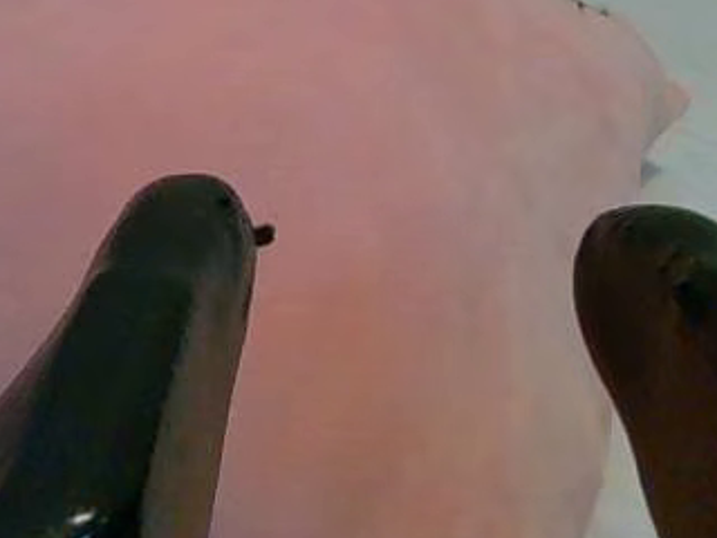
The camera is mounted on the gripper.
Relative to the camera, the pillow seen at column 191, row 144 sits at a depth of 17.7 cm.
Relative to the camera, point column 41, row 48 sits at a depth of 18.0 cm.
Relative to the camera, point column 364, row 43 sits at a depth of 22.2 cm.
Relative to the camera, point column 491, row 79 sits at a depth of 25.0 cm.
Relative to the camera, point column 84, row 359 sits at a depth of 6.7 cm.
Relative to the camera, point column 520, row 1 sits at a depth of 30.3 cm.
